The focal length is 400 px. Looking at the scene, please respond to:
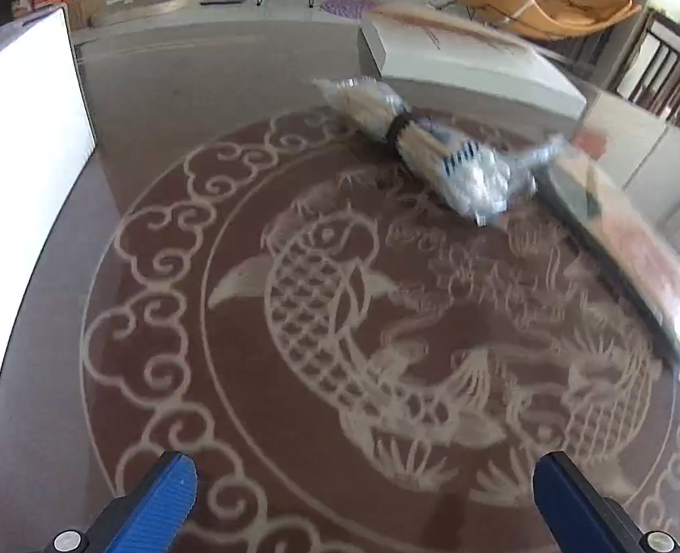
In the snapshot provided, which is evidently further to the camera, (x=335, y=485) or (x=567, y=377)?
(x=567, y=377)

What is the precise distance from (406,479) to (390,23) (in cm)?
38.5

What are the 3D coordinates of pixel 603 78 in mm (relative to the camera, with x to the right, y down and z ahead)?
(1594, -1322, 1914)

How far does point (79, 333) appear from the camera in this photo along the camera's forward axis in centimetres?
14.7

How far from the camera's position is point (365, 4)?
2.106m

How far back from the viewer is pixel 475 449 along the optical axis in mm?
137

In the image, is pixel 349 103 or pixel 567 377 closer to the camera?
pixel 567 377

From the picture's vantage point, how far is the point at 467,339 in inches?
6.53

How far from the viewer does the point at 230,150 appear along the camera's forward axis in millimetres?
224

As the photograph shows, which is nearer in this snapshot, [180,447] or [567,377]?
[180,447]

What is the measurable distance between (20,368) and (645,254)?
0.349 metres

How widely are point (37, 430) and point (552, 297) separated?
24.7cm

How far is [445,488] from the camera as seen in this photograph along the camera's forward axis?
0.417 feet

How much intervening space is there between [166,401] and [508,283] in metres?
0.163

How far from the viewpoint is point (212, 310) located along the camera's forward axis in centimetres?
16.1

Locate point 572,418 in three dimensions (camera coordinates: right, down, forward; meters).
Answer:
(0.103, 0.059, 0.148)

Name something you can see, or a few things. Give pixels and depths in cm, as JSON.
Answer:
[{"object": "dark round table", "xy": [306, 292], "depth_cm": 17.1}, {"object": "flat white box", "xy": [471, 61], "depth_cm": 30.6}]

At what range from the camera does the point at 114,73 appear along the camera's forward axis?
292 millimetres
